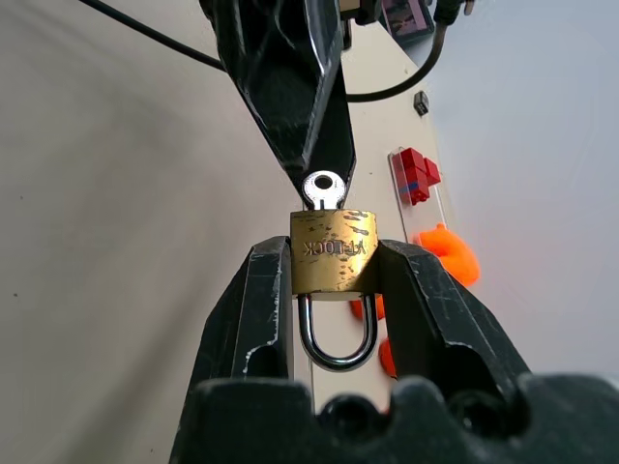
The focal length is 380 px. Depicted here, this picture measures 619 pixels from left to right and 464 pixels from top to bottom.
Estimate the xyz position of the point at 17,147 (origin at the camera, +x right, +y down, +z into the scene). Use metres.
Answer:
(-0.141, -0.040, 0.186)

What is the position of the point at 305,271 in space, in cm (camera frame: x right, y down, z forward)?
(0.0, 1.1, 9.7)

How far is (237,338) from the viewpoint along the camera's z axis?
64 millimetres

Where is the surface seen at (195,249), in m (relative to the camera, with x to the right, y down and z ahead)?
(-0.070, 0.013, 0.246)

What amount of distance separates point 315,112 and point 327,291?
45 millimetres

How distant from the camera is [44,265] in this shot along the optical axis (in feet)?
0.585

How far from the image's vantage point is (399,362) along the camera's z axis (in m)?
0.081

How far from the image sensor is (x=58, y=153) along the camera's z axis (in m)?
0.200

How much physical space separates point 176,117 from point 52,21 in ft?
0.278

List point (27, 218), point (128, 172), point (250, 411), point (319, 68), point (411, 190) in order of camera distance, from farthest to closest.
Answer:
point (411, 190)
point (128, 172)
point (27, 218)
point (319, 68)
point (250, 411)

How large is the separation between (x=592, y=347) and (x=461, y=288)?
53.2cm

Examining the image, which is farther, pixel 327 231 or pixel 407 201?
pixel 407 201

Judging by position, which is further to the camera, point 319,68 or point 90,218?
point 90,218

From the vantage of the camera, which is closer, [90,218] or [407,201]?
[90,218]

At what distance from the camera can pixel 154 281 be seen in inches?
8.57

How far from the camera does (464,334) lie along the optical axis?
0.064 m

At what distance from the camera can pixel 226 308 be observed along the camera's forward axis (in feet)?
0.228

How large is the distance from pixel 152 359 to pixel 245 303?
6.35 inches

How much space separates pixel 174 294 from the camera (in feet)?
0.738

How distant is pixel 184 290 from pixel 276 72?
17.0 cm

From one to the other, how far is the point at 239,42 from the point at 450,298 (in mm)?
77

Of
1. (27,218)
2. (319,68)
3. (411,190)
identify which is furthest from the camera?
(411,190)

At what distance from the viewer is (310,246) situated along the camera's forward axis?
0.100 meters
